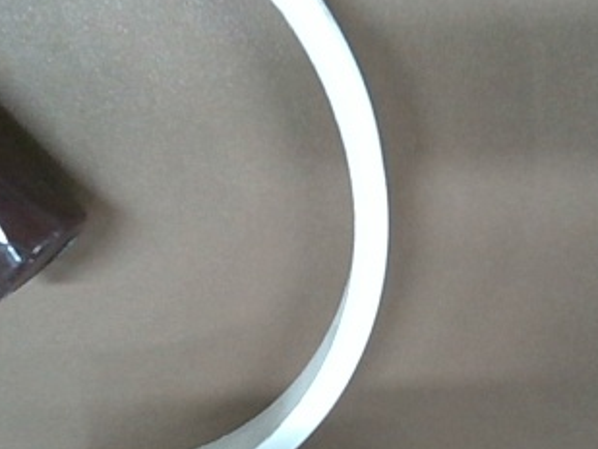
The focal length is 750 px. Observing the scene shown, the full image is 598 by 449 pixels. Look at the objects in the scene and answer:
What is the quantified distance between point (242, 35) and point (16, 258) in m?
0.071

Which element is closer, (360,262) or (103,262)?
(360,262)

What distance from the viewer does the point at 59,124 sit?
19.0 cm

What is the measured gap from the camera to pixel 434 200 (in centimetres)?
18.2

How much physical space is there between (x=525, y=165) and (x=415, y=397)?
0.067 meters

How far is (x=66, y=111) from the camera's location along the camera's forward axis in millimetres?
189

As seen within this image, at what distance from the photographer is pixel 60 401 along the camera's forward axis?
208 millimetres

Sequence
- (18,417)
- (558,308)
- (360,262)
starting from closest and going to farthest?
(360,262), (558,308), (18,417)

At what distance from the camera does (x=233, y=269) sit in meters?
0.193

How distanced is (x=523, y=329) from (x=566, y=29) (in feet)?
0.240

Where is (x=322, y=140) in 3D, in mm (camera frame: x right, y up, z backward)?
(6, 20, -183)

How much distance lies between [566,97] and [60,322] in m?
0.139

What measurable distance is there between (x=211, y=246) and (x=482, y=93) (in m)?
0.076

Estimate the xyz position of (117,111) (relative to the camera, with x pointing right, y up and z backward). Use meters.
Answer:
(-0.042, 0.026, -0.187)

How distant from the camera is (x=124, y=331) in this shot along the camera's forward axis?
20.1 centimetres

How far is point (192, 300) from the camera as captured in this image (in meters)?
0.196

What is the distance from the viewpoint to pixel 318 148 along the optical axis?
0.601 ft

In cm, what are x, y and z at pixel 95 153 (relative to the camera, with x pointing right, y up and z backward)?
(-4.8, 1.6, -19.0)

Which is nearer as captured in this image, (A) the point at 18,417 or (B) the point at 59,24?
(B) the point at 59,24

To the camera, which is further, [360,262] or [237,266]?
[237,266]

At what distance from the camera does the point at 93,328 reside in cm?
20.2

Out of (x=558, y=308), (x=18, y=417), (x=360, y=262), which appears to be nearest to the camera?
(x=360, y=262)
